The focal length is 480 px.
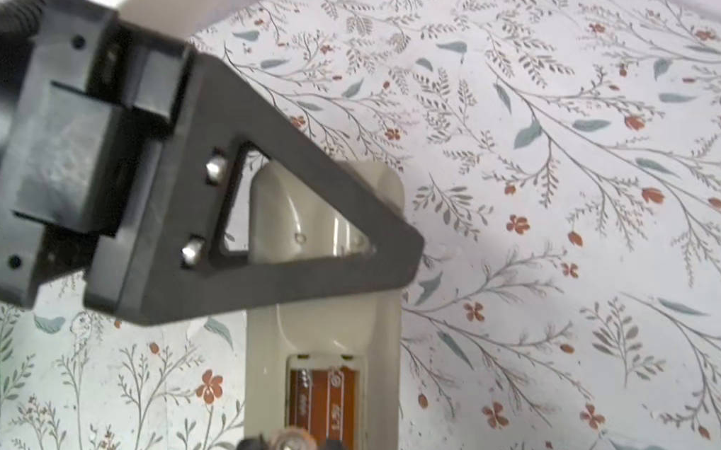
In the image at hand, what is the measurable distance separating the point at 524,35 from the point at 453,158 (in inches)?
7.15

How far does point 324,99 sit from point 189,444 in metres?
0.30

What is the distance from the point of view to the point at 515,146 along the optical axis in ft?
1.40

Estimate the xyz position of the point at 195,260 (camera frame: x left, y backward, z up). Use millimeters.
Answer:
(42, -116, -8)

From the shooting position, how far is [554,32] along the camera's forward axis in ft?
1.68

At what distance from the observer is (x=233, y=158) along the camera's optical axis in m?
0.12

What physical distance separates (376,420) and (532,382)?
202mm

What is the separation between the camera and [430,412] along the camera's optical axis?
0.31m

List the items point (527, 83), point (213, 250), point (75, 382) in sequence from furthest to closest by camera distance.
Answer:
1. point (527, 83)
2. point (75, 382)
3. point (213, 250)

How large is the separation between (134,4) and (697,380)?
0.36 m

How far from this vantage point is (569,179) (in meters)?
0.41

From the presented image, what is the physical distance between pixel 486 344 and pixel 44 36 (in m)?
0.30

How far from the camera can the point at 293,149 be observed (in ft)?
0.41

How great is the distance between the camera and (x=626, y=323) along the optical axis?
1.119 ft

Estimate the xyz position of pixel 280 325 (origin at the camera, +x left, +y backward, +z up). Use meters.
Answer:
(0.025, -0.141, -0.027)

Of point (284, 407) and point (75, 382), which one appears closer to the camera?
point (284, 407)

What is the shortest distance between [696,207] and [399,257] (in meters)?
0.34

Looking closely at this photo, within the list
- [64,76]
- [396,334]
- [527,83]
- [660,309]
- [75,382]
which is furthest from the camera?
[527,83]

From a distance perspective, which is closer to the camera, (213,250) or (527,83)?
(213,250)

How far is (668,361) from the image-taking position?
1.079 ft

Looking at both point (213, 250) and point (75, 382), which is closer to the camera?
point (213, 250)

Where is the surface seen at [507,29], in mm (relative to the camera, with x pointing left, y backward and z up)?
(-149, -516, 194)

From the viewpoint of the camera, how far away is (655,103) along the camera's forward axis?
0.45 meters
